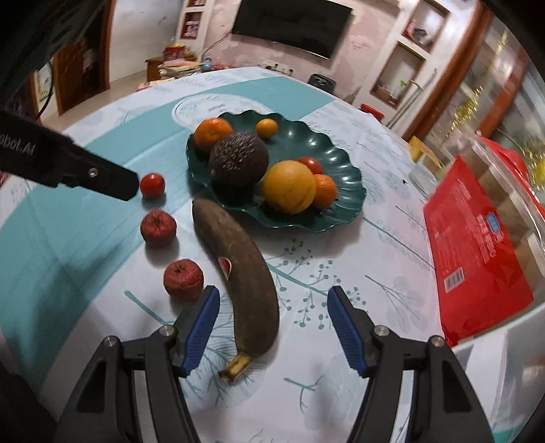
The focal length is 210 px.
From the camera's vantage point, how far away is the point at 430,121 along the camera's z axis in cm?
89.9

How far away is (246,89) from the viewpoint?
17.42 inches

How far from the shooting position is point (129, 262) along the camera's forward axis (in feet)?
0.491

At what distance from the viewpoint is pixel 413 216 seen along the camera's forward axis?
32.4 centimetres

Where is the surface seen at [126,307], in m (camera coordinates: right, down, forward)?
(-0.117, 0.058, 0.129)

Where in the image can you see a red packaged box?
(483, 235)

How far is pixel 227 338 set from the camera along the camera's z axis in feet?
0.470

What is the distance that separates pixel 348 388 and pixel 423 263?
0.225 meters

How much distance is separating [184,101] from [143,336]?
41.5 centimetres

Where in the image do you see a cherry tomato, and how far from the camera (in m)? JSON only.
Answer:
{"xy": [152, 184], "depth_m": 0.176}

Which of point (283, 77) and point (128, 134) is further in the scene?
point (283, 77)

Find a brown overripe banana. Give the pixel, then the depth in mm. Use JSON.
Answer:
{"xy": [244, 269], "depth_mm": 146}

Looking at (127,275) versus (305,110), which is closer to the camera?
(127,275)

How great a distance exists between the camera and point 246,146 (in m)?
0.185

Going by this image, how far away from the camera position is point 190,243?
0.586 feet

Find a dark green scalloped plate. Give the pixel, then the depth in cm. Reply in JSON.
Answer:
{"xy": [344, 180], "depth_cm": 28.1}

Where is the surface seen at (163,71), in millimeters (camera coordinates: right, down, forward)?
(-843, -1251, 1051)

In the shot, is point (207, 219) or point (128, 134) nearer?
point (207, 219)

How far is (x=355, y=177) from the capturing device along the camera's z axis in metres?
0.281

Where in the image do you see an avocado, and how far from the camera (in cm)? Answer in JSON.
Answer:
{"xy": [238, 159], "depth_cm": 18.0}

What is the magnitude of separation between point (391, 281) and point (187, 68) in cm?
174.8

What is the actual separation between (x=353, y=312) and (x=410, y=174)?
1.604 feet
